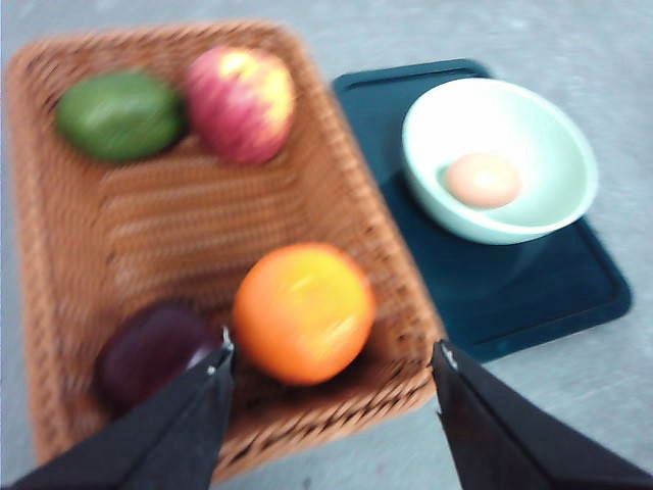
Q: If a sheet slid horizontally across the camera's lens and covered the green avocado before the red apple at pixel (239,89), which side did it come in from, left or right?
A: Left.
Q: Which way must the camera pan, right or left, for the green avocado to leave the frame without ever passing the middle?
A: Right.
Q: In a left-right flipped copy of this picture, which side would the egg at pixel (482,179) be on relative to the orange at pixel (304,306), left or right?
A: Left.
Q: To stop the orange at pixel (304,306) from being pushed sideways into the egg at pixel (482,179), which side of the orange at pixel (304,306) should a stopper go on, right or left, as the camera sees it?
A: Right.
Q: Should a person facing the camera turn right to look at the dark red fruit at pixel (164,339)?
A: Yes.
